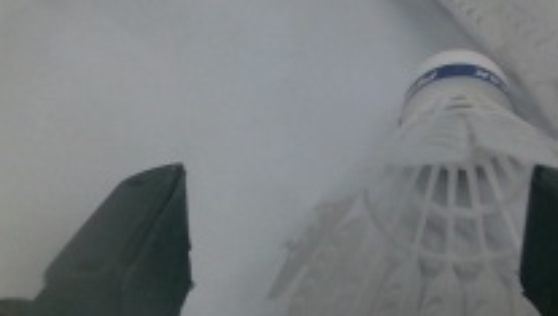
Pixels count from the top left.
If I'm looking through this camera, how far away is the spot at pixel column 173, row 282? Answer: About 3.5in.
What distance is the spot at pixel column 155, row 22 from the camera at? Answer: About 7.5in.
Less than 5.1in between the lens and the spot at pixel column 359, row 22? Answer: No.
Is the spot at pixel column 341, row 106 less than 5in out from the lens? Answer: No.
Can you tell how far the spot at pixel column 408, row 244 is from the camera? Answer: About 5.2in.
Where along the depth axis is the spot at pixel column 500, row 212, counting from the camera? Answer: About 4.9in.
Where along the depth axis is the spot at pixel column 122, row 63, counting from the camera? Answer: About 7.1in.
